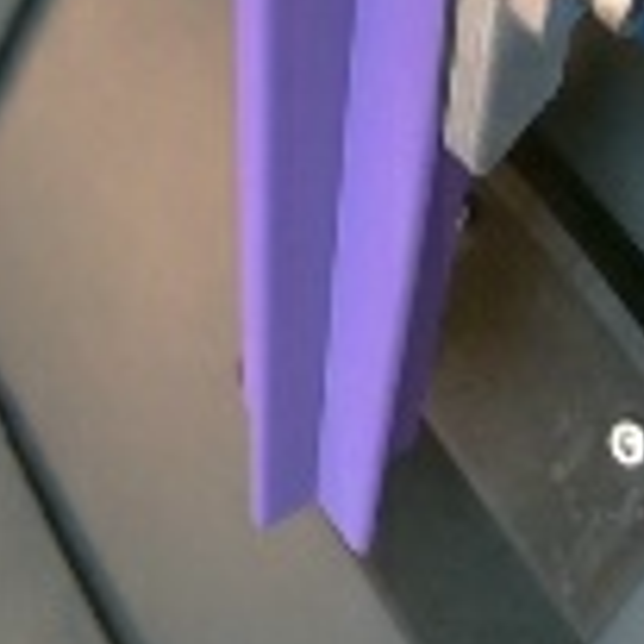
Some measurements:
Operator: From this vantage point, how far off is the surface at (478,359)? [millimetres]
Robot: Approx. 313 mm.
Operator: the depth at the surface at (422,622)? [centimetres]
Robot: Approx. 29.9 cm.
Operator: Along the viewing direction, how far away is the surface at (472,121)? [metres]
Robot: Approx. 0.129 m.
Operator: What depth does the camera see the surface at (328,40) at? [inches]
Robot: Approx. 5.4 in.
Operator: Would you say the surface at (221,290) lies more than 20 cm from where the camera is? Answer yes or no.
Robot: Yes.
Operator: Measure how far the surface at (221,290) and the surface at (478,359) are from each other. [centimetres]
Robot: Approx. 10.6 cm.
